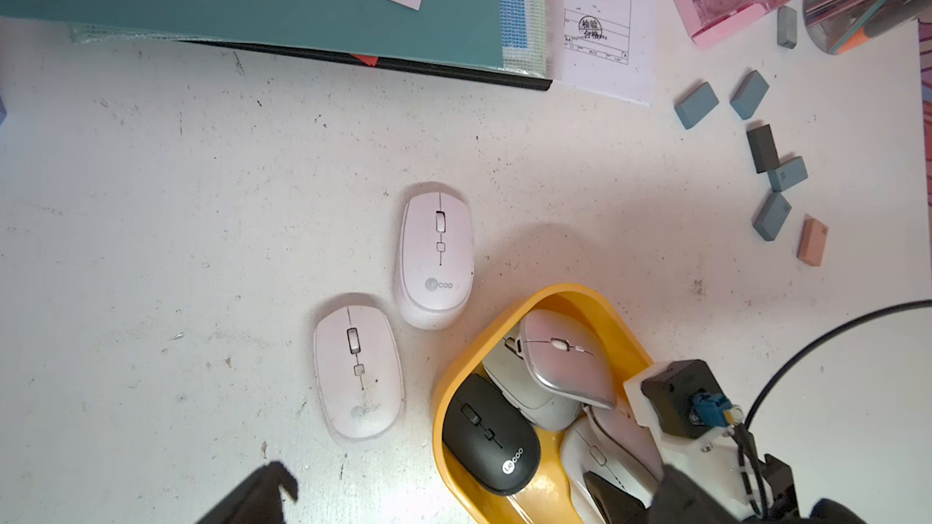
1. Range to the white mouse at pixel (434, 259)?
The white mouse at pixel (434, 259) sits about 30.0 centimetres away.
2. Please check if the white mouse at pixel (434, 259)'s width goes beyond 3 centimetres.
yes
